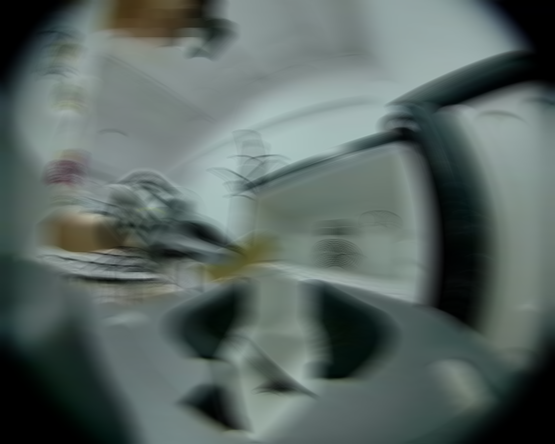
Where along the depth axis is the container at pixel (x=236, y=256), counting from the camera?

21 cm

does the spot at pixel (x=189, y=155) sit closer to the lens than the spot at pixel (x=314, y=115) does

no

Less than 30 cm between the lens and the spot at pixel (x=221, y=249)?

yes

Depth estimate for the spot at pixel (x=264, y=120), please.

108 cm

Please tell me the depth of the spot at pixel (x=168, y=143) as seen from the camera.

250 cm

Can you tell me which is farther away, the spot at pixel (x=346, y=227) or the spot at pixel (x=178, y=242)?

the spot at pixel (x=346, y=227)

